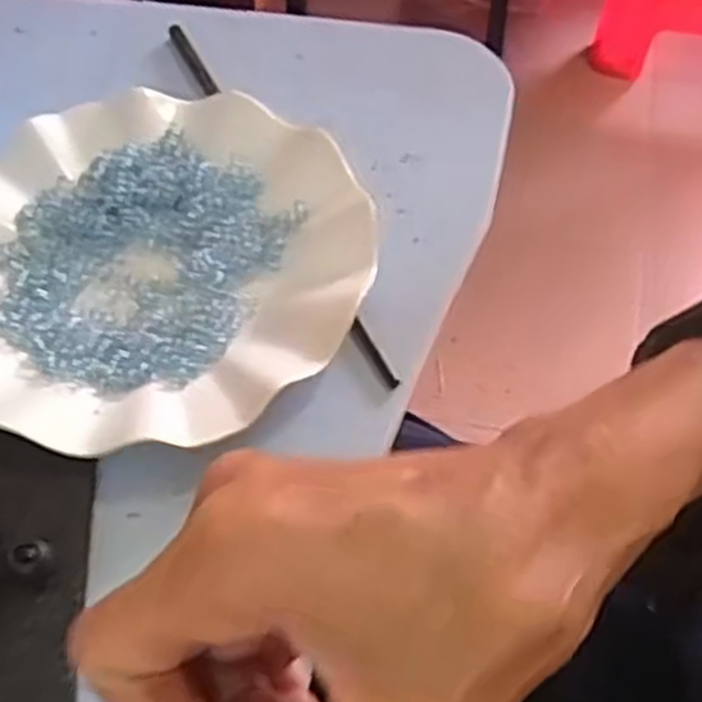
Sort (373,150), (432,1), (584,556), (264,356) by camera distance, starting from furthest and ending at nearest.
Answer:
(432,1) → (373,150) → (264,356) → (584,556)

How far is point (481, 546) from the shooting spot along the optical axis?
19.5 centimetres

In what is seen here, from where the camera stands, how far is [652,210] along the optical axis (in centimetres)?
153.7

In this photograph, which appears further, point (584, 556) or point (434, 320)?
point (434, 320)

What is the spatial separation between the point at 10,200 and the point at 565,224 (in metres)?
1.164

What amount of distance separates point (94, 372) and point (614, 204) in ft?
4.237

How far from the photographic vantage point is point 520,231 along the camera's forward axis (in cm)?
142.9

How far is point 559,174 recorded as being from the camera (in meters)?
1.520

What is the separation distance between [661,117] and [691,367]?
1.507 m

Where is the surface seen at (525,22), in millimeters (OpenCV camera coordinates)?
(320, -602, 1796)

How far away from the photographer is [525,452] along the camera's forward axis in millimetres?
216

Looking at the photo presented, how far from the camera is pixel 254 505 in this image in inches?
7.67

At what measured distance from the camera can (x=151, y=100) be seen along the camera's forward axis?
1.410ft

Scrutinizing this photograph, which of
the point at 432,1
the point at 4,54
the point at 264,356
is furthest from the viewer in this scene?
the point at 432,1

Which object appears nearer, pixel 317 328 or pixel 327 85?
pixel 317 328

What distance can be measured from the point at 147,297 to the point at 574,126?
1.316 meters

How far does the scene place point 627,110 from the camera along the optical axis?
1629mm

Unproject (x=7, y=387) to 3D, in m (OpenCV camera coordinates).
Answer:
(-0.128, 0.014, 0.348)

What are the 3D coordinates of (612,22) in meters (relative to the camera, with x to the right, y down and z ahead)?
(0.438, -0.550, 1.649)

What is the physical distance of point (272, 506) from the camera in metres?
0.195

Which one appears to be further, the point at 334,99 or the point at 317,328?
the point at 334,99

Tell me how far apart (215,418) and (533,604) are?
0.166m

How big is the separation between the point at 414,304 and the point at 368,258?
2.9 cm
